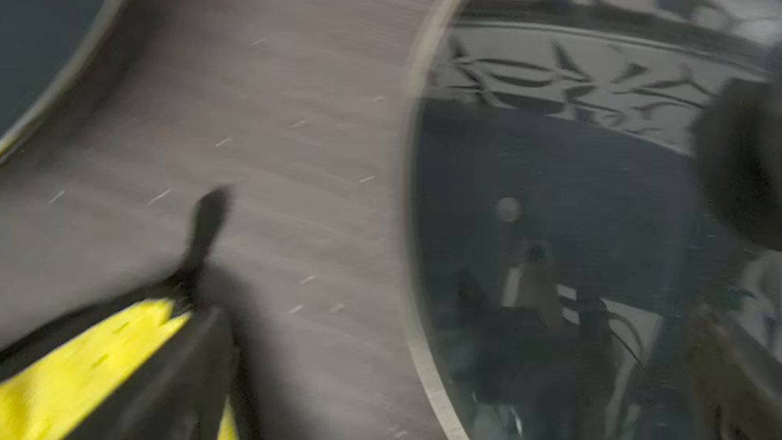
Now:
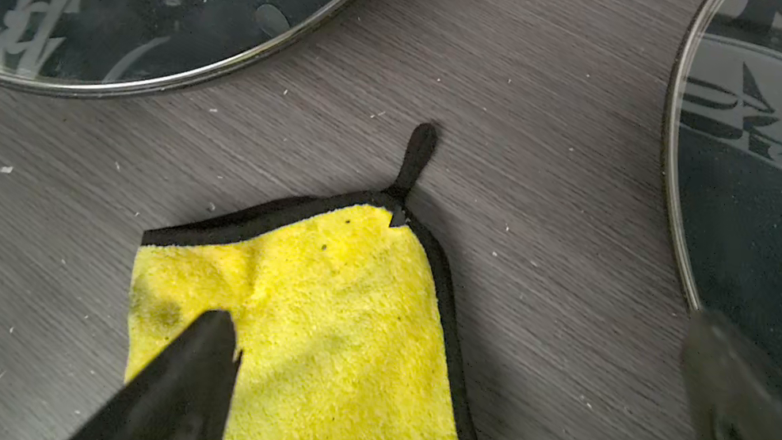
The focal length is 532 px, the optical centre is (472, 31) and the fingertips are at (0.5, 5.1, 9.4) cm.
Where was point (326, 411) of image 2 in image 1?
out of view
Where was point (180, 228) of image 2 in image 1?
out of view
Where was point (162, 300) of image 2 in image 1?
out of view
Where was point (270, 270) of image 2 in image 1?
[44, 402]
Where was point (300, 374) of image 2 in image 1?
out of view
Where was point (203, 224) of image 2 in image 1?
out of view
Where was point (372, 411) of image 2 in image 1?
out of view
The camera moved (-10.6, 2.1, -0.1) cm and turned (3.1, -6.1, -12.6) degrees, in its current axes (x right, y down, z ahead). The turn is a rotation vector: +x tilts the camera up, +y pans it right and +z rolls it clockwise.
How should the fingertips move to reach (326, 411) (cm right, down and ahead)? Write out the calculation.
Same point in image 1: out of view, so can't triangulate
Estimated depth: about 22.7 cm
Right of the camera: about -6.2 cm
Down from the camera: about 15.2 cm
From the fingertips = (right, down, depth) - fingertips = (-6.2, 15.2, 22.7) - (0.5, 5.1, 9.4) = (-6.7, 10.1, 13.3) cm
Would closing now pinch that exact spot? no
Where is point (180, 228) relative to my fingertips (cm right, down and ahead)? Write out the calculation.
Same point in image 1: out of view, so can't triangulate
Estimated depth: about 26.9 cm
Right of the camera: about -14.7 cm
Down from the camera: about 9.3 cm
From the fingertips = (right, down, depth) - fingertips = (-14.7, 9.3, 26.9) - (0.5, 5.1, 9.4) = (-15.2, 4.2, 17.5) cm
Would closing now pinch that exact spot? no
